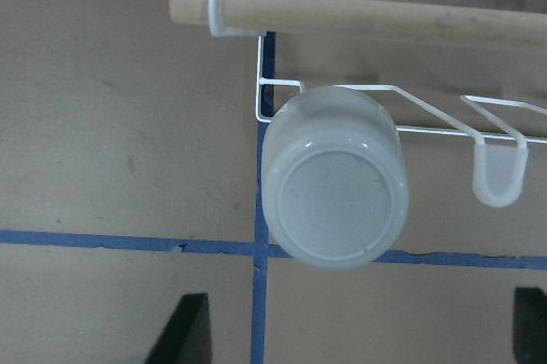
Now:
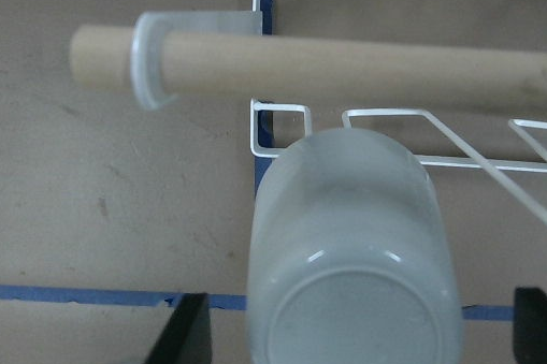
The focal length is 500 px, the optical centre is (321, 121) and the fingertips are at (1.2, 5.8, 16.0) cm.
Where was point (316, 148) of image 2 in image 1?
[310, 96]
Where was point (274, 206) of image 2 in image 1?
[280, 125]
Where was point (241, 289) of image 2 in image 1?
[242, 235]
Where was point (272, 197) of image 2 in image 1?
[279, 123]
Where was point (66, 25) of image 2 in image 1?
[109, 14]
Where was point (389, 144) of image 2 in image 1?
[363, 96]
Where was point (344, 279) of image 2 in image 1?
[329, 157]
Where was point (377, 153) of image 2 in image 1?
[354, 98]
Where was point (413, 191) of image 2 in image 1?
[379, 119]
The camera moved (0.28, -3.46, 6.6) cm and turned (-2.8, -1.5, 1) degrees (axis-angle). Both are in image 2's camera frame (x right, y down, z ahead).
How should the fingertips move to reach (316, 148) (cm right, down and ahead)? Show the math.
Match in image 1: (310, 96)
Lens distortion: small
With the camera's turn undone = (310, 96) rotated by (2.8, 1.5, -1) degrees = (322, 72)
Parallax in y = 72 - 148 = -76 px
Pixels from centre = 72 - 121 = -49 px
Depth = (focal length * move down - pixels from centre * move ahead) / parallax = (500 * (-3.46) - (-49) * 6.6) / (-76) = (-1730 - (-323.4)) / (-76) = -1406.6 / (-76) = 18.5 cm
Right of the camera = (x - centre x) * depth / focal length = (316 - 321) * 18.5 / 500 = -0.2 cm
Down from the camera = (y - centre y) * depth / focal length = (148 - 121) * 18.5 / 500 = 1.0 cm
Offset = (right, down, depth) - fingertips = (-0.2, 1.0, 18.5) - (1.2, 5.8, 16.0) = (-1.4, -4.8, 2.5) cm
If I closed now, would that point be between the fingertips? no
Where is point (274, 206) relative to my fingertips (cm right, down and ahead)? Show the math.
Match in image 1: (280, 125)
Lens distortion: small
With the camera's turn undone = (280, 125) rotated by (2.8, 1.5, -1) degrees = (293, 101)
Parallax in y = 101 - 206 = -105 px
Pixels from centre = 101 - 121 = -20 px
Depth = (focal length * move down - pixels from centre * move ahead) / parallax = (500 * (-3.46) - (-20) * 6.6) / (-105) = (-1730 - (-132)) / (-105) = -1598 / (-105) = 15.2 cm
Right of the camera = (x - centre x) * depth / focal length = (274 - 321) * 15.2 / 500 = -1.4 cm
Down from the camera = (y - centre y) * depth / focal length = (206 - 121) * 15.2 / 500 = 2.6 cm
Offset = (right, down, depth) - fingertips = (-1.4, 2.6, 15.2) - (1.2, 5.8, 16.0) = (-2.6, -3.2, -0.8) cm
If I closed now, would that point be between the fingertips? no
